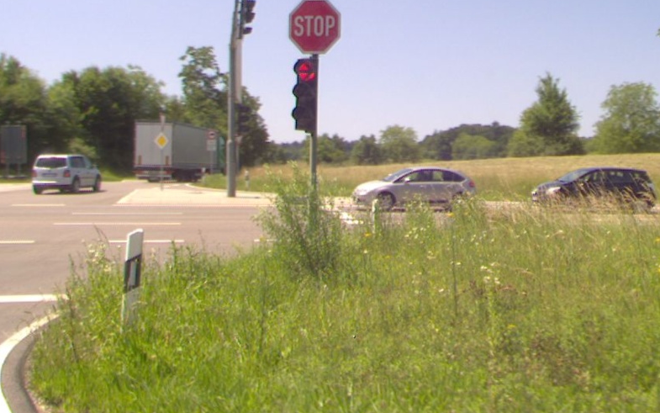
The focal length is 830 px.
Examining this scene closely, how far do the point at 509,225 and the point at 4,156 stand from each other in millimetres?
60873

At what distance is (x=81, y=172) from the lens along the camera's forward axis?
37.8m

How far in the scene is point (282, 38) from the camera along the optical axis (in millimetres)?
13685

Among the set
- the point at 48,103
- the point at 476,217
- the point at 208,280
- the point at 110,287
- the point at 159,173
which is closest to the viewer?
the point at 110,287

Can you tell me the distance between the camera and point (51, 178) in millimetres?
36403

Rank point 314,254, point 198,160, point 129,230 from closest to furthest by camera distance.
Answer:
point 314,254
point 129,230
point 198,160

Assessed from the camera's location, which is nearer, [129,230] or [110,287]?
[110,287]

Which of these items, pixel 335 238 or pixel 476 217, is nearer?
pixel 335 238

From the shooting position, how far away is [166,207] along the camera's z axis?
27.3 meters

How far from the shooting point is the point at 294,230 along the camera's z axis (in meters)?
10.7

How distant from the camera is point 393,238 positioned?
1236 centimetres

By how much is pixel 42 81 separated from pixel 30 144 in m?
7.51

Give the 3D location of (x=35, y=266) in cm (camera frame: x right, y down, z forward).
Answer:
(-445, 85, 1334)

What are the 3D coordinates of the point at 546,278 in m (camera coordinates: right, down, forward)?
(2.07, 0.67, 7.79)

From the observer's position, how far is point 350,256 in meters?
10.2

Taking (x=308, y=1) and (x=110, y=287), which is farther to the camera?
(x=308, y=1)

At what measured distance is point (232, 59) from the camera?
31.3 metres

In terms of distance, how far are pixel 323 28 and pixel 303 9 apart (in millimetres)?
462

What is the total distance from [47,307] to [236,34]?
814 inches

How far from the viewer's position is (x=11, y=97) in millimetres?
70865

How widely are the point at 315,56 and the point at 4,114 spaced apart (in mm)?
60356

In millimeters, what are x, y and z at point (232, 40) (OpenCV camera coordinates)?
(-3423, -5724, 29744)

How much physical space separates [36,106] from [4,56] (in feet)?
19.3
